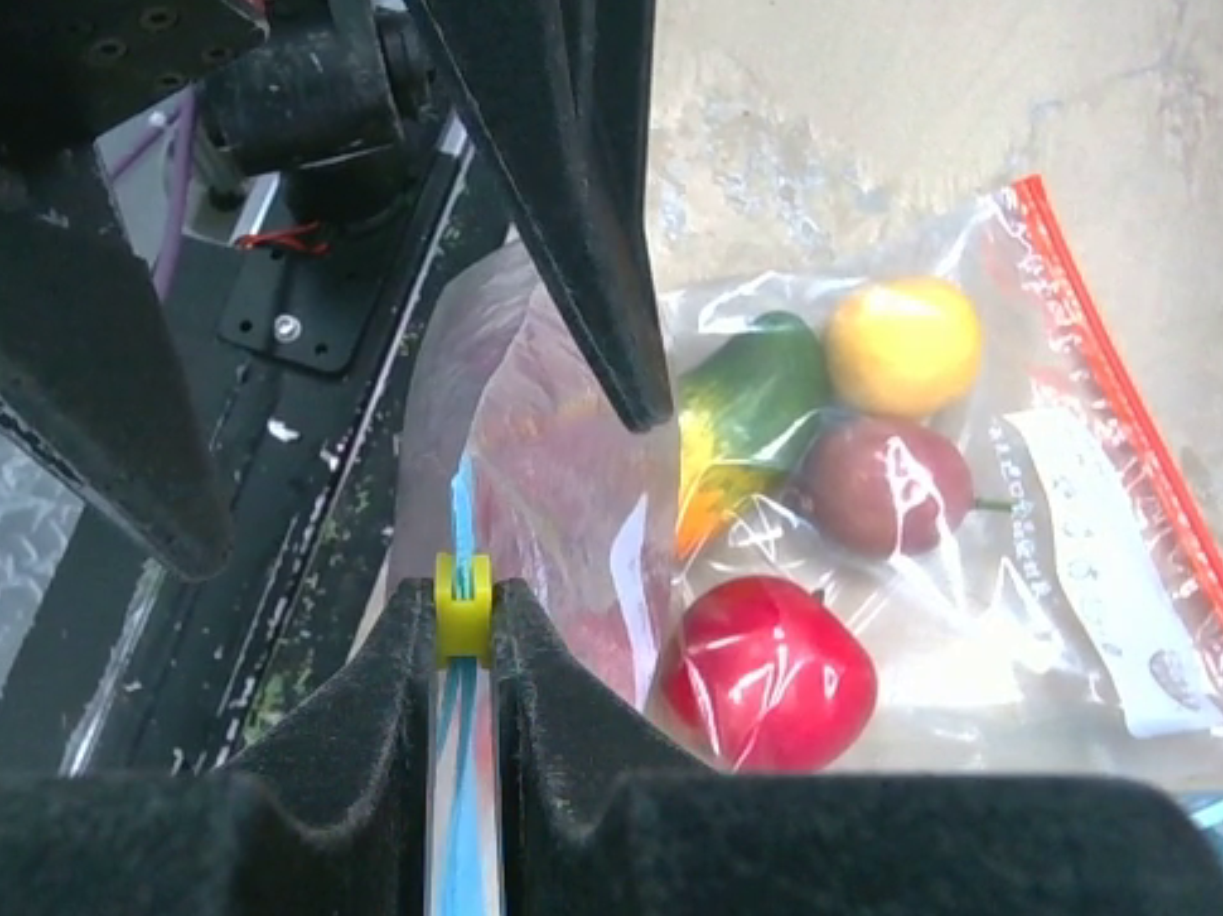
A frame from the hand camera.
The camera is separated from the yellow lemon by 403 millimeters.
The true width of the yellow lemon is 62 millimeters.
